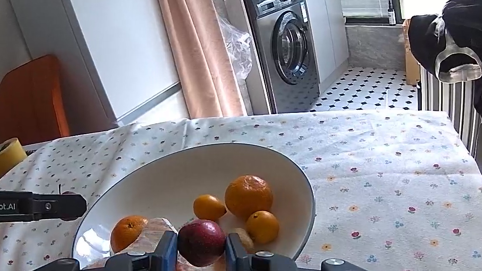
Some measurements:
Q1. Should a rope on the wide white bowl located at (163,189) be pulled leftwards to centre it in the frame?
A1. no

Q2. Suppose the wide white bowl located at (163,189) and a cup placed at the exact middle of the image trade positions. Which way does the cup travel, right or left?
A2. left

